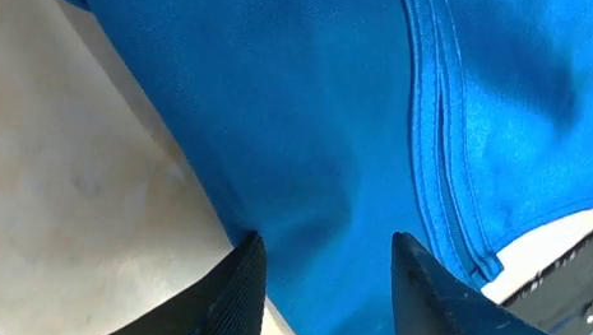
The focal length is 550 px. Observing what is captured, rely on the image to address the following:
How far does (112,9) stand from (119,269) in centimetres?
6.3

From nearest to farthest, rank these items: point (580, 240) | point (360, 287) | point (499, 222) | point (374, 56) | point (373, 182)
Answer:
point (374, 56) < point (373, 182) < point (360, 287) < point (499, 222) < point (580, 240)

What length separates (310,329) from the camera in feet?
0.595

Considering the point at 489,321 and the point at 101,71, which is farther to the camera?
the point at 101,71

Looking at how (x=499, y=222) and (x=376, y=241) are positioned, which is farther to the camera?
(x=499, y=222)

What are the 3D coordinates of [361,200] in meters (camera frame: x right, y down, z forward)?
(0.020, 0.010, 0.163)

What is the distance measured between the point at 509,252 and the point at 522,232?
0.025 meters

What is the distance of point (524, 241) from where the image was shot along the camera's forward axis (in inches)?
9.91

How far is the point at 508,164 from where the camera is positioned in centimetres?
19.6

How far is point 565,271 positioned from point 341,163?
0.679 ft

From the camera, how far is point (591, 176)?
221 millimetres

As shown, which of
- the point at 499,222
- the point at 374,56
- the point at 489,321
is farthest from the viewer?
the point at 499,222

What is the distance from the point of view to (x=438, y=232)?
0.191 meters

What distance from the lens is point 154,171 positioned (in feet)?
0.414

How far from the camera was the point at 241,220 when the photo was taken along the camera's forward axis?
5.68 inches

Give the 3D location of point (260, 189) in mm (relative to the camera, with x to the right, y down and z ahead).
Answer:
(-9, 6, 142)

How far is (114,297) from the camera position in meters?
0.138

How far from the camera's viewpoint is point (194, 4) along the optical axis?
0.361ft

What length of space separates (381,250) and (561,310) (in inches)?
7.68

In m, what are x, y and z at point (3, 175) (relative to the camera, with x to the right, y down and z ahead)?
(-0.056, 0.002, 0.109)

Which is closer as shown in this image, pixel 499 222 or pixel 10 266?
pixel 10 266

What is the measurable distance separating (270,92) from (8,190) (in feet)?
0.191

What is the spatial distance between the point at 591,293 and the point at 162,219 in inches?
11.70
